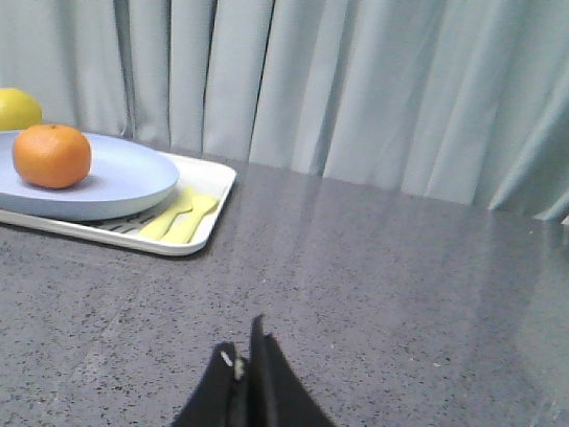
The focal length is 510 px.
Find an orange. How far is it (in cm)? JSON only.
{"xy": [50, 152], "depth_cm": 48.6}
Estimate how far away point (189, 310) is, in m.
0.374
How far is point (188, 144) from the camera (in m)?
0.768
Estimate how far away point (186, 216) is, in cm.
52.6
